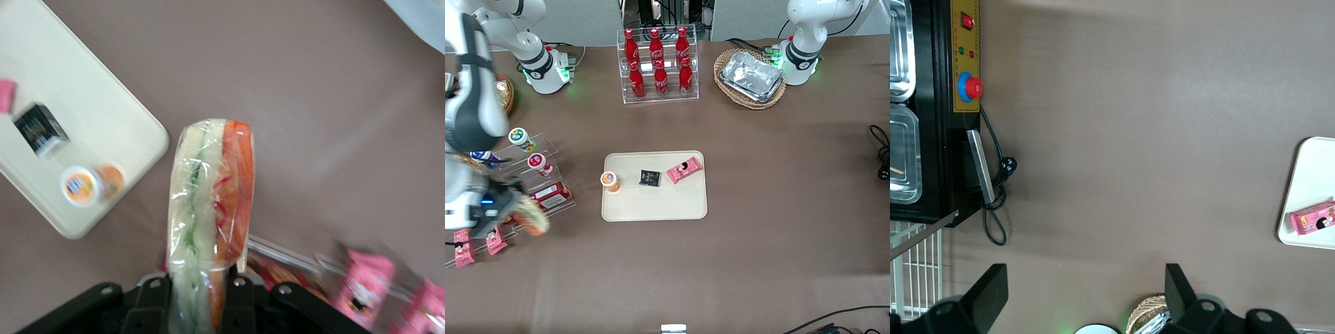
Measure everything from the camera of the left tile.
Q1. What's the camera's distance to the cream-beige tray at <77, 118>? Use a full sentence.
A1. The range from the camera to the cream-beige tray at <77, 118> is 46.1 cm.

Q2. I'm curious how wide the small black packet at <40, 129> is. Use a full sentence.
A2. The small black packet at <40, 129> measures 5.7 cm across.

Q3. For the log: distance between the small black packet at <40, 129> and the cream-beige tray at <77, 118>? Use a full sentence.
A3. A string stretched from the small black packet at <40, 129> to the cream-beige tray at <77, 118> would measure 5.7 cm.

